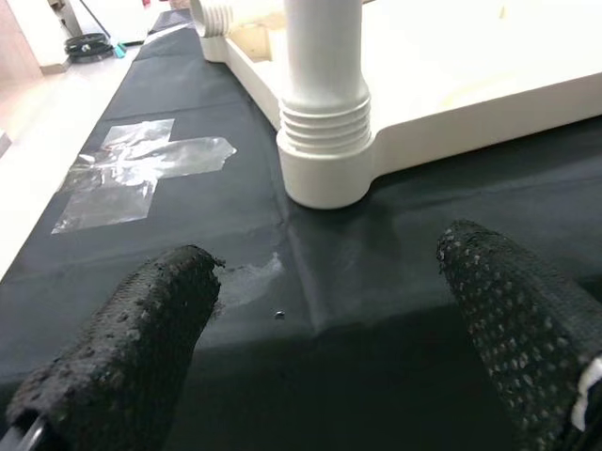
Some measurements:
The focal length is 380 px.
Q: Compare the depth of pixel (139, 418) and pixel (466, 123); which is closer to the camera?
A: Pixel (139, 418).
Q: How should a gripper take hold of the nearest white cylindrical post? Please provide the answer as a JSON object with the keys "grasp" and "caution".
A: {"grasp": "close the fingers on opposite sides of the post", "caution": "avoid pulling sideways on the attached frame"}
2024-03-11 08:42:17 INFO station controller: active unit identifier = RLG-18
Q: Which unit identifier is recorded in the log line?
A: RLG-18
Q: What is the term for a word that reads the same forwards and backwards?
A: A palindrome
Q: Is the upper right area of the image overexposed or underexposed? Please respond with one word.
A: Overexposed
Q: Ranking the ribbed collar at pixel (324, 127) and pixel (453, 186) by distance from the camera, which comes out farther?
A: Pixel (453, 186).
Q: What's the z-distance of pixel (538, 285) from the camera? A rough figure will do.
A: About 3 inches.
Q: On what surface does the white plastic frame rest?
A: On a black covering
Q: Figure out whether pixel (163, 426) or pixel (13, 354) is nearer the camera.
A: Pixel (163, 426).
